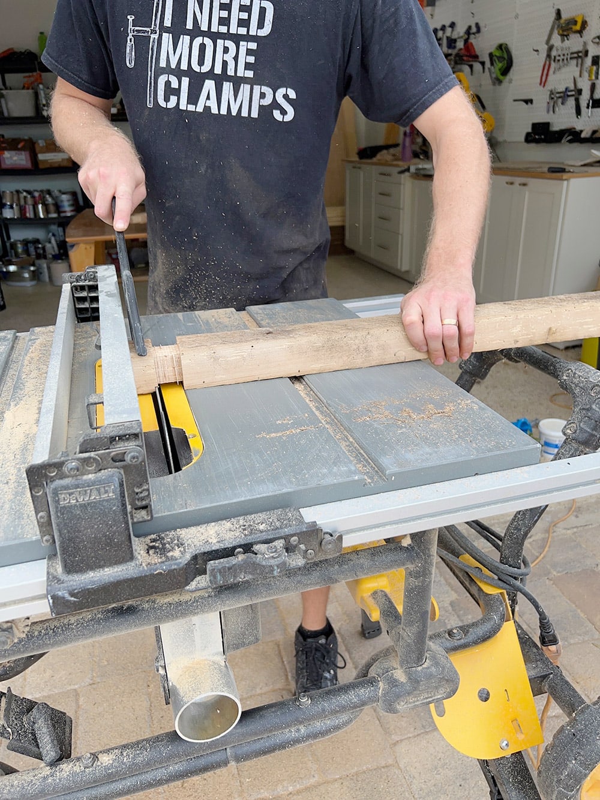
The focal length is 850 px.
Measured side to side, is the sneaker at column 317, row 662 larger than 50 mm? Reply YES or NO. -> YES.
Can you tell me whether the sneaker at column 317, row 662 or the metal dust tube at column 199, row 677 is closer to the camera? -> The metal dust tube.
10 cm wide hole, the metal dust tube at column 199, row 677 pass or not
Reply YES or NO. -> YES.
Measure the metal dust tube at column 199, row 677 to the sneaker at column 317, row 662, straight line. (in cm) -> 75.2 cm.
